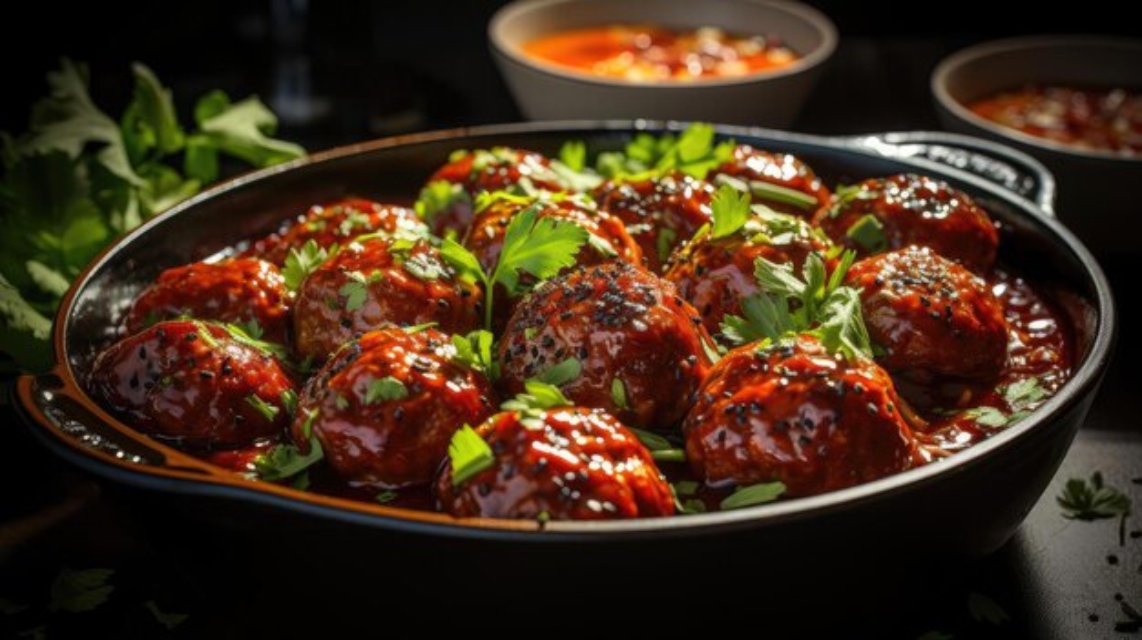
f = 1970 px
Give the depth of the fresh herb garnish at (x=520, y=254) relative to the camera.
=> 49.5 cm.
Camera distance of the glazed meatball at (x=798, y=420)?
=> 43.2 cm.
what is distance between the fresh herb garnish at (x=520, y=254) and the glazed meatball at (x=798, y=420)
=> 9.6 cm.
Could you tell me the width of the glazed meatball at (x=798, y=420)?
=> 4.9 cm.
